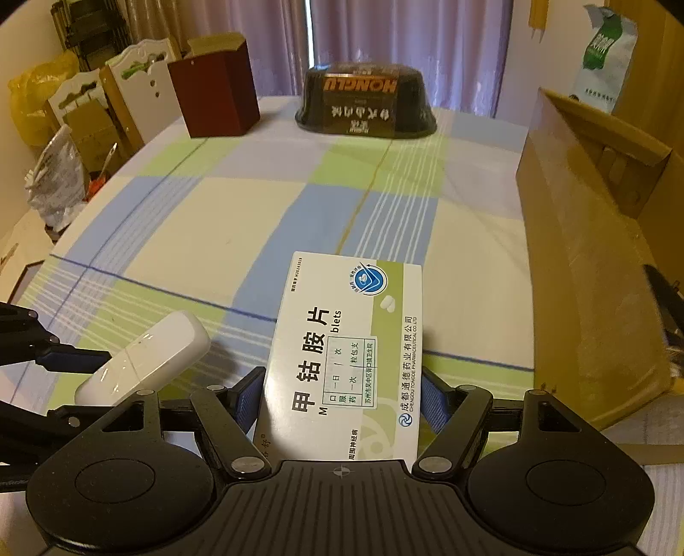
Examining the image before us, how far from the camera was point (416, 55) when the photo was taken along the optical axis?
1.003 m

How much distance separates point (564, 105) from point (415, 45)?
3.566 feet

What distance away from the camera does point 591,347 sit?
0.125 m

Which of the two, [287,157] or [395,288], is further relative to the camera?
[287,157]

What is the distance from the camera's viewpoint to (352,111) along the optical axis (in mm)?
379

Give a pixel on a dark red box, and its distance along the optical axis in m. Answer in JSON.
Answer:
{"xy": [214, 99], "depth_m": 0.371}

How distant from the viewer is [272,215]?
309 millimetres

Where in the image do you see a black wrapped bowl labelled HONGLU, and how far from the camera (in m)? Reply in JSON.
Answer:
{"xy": [368, 103], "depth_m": 0.366}

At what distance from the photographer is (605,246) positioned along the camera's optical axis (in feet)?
0.406

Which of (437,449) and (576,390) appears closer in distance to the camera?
(437,449)

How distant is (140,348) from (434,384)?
0.173m

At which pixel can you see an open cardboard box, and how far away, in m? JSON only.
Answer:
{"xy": [599, 274], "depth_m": 0.129}

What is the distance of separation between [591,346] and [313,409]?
140mm

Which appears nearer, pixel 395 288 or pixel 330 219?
pixel 395 288

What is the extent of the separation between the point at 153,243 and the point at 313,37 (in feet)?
4.112

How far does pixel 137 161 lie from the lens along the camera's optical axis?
0.417 metres

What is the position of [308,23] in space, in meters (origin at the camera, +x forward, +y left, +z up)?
(0.957, 0.137, 1.128)

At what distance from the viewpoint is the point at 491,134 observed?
41.1cm

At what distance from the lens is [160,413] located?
2.91 inches

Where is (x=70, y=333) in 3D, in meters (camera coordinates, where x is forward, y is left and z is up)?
(0.235, 0.272, -0.037)
